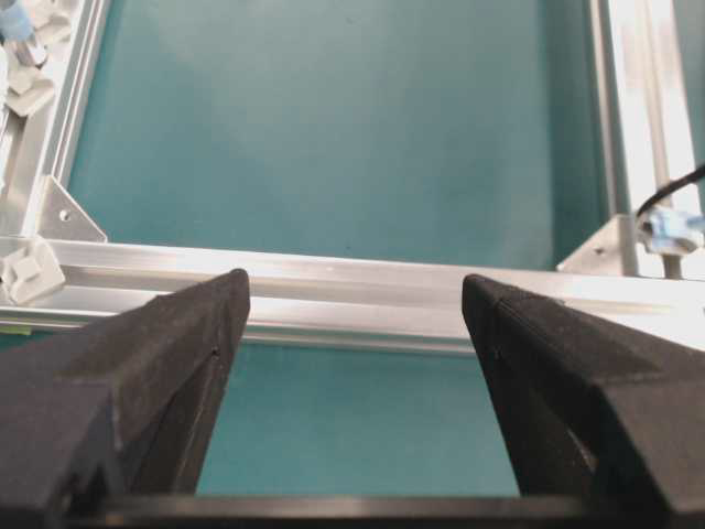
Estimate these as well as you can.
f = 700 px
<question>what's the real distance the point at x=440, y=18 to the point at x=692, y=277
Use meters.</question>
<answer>approx. 0.175 m</answer>
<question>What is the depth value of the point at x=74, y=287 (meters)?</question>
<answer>approx. 0.273 m</answer>
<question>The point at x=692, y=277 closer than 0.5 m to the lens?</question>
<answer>yes</answer>
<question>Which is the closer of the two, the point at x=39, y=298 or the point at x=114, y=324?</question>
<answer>the point at x=114, y=324</answer>
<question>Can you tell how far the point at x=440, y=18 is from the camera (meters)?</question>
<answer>approx. 0.354 m</answer>
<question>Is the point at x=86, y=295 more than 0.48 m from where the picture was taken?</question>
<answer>no</answer>
